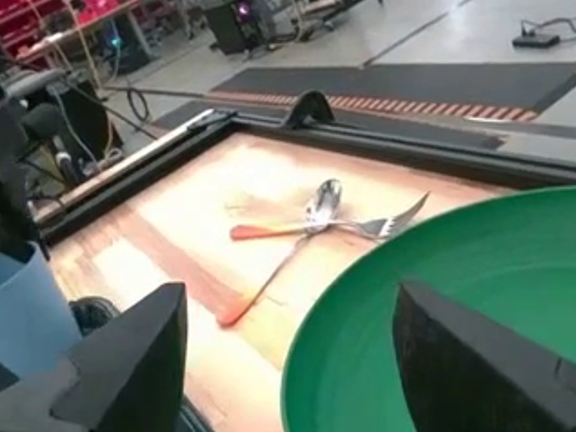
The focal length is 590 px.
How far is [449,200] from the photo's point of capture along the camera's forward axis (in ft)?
1.593

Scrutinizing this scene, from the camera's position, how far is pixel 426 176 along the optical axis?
0.530 m

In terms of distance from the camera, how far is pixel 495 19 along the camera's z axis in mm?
3428

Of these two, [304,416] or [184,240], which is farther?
[184,240]

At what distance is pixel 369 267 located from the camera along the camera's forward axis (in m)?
0.386

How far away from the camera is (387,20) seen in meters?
4.229

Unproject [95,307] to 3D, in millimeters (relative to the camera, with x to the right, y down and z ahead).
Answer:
(-169, 80, 509)

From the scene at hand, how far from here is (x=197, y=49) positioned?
5344 millimetres

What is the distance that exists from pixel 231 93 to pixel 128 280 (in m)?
3.729

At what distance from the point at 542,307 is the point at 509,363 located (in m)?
0.303

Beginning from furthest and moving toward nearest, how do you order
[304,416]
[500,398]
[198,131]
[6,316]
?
[198,131], [6,316], [304,416], [500,398]

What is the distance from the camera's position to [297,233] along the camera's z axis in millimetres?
533

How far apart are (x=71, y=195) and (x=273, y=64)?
3.789 m

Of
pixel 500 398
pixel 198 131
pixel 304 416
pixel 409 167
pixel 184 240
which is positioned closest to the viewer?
pixel 500 398

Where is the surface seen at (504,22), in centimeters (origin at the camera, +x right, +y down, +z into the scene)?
(116.3, -105.1, 332.3)

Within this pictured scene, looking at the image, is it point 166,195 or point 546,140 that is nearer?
point 166,195

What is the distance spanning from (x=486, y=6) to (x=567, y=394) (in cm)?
398.7

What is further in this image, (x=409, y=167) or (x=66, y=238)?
(x=66, y=238)

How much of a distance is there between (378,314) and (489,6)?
369.6 cm

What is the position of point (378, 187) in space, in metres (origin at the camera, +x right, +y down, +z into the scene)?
(0.080, -0.025, 0.544)

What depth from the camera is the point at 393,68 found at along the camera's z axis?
3.391 metres

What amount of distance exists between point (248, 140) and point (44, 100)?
0.599 metres

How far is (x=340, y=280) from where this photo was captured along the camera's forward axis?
375 mm
